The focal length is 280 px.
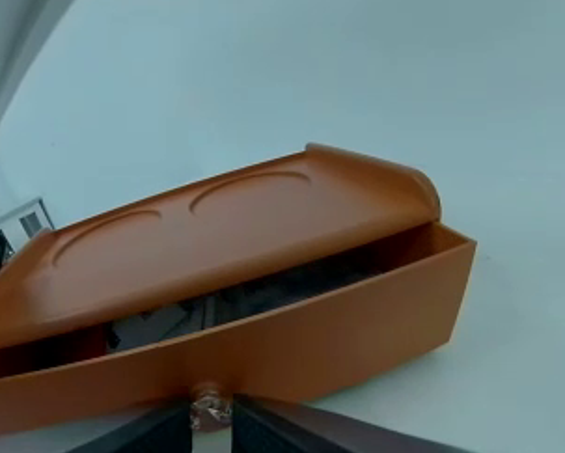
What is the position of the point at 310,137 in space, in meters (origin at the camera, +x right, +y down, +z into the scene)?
(0.049, -0.151, 0.480)

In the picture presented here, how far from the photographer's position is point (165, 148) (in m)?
0.655

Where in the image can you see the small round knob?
(209, 405)

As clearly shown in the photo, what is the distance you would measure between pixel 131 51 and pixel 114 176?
430 millimetres

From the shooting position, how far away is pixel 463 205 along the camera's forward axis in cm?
34.4

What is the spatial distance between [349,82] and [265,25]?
0.534 ft

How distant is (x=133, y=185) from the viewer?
806 millimetres

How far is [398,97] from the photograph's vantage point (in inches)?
15.28

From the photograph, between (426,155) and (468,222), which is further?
(426,155)

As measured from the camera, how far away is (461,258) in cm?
13.0

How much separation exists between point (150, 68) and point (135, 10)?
5.34 inches

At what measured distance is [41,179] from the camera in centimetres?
124.4

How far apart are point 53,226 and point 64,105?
1137 millimetres

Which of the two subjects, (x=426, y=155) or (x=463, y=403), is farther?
(x=426, y=155)

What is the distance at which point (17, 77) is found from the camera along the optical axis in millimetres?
857

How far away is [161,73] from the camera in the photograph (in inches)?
21.58

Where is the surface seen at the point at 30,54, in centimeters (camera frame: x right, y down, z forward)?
(-90.8, -70.9, 73.7)

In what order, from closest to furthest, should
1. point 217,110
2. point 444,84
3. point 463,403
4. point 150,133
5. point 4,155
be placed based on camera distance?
point 463,403 < point 444,84 < point 217,110 < point 150,133 < point 4,155
